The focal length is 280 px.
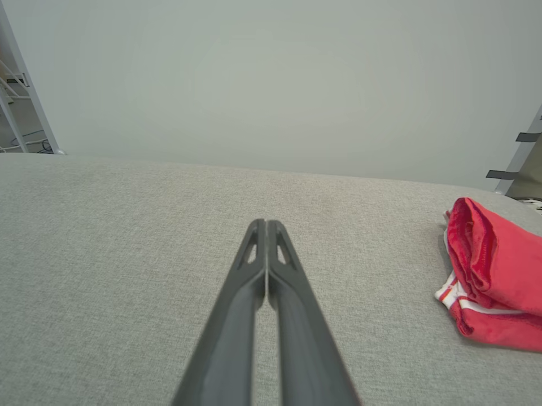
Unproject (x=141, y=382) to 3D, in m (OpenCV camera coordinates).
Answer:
(-0.090, 0.126, 0.186)

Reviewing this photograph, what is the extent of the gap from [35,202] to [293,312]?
421 millimetres

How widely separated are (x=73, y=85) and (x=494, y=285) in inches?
34.67

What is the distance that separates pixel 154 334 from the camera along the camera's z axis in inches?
8.37

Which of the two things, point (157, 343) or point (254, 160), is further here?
point (254, 160)

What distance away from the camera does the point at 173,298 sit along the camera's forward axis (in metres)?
0.24

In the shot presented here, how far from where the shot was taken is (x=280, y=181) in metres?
0.43

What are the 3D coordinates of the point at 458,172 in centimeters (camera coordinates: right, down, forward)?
(43.8, -7.2, 66.3)

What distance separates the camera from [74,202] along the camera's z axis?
1.144ft

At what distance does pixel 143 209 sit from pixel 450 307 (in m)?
0.34

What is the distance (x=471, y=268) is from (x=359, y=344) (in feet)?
0.40

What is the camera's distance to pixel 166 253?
28.0 cm

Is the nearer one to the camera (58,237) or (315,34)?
(58,237)

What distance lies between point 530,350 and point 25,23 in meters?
1.01

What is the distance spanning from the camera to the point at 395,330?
22.8 cm

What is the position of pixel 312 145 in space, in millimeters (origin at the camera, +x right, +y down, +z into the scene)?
(98, -137, 665)

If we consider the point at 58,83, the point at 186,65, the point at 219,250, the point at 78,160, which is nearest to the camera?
the point at 219,250

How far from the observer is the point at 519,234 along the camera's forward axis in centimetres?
28.3

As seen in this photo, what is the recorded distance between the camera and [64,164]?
0.45 m

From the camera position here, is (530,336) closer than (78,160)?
Yes

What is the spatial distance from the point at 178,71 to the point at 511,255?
0.65 metres

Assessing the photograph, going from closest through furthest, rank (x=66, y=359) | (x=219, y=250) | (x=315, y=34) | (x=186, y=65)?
(x=66, y=359), (x=219, y=250), (x=315, y=34), (x=186, y=65)

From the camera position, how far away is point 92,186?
0.38 meters
